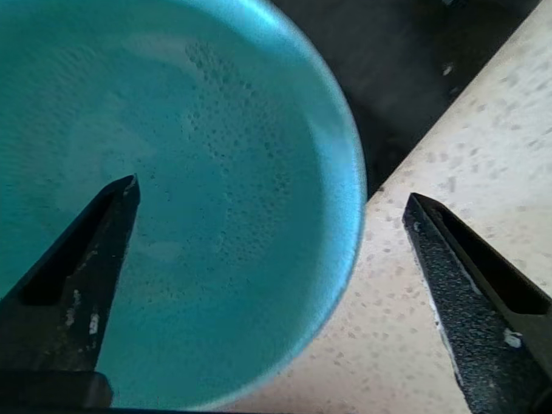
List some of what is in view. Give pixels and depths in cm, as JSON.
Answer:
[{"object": "teal bowl", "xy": [222, 110], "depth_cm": 13.1}, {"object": "counter", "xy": [514, 121], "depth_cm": 15.0}]

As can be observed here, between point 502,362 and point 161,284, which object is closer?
point 502,362

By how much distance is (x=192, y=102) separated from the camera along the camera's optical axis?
0.130 m

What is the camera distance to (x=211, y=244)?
14.4 centimetres

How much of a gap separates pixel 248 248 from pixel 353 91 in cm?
6.5

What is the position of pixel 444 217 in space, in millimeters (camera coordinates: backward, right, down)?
(-106, 43, 3)

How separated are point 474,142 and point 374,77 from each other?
4.5cm

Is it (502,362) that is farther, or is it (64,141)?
(64,141)

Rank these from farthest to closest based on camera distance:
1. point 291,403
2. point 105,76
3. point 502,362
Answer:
1. point 291,403
2. point 105,76
3. point 502,362

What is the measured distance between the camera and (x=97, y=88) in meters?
0.124

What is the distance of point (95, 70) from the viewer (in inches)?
4.80

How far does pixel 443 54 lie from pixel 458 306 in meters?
0.090

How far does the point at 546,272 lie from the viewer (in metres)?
0.175

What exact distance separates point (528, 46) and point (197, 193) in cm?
12.4

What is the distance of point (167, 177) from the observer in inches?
5.38

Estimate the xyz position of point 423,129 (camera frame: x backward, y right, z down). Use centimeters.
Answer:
(-14.6, 5.2, -2.7)

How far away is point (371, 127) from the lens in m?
0.143

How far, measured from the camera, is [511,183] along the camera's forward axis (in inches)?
6.21
